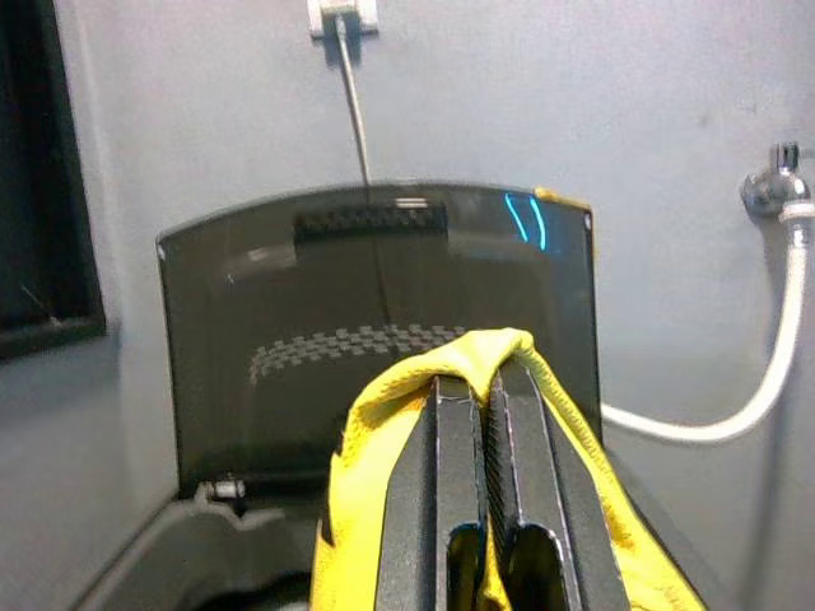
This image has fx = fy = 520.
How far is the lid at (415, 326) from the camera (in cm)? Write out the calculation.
Actual span ≈ 41.1 cm
Opposite edges: (169, 350), (593, 310)
Span in pixels = √((593 - 169)² + (350 - 310)²) = 426 px
Depth = focal length · actual span / span in pixels = 520 · 41.1 / 426 = 50.2 cm
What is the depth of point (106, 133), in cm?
67.1
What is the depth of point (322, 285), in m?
0.500
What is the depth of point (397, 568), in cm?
6.6
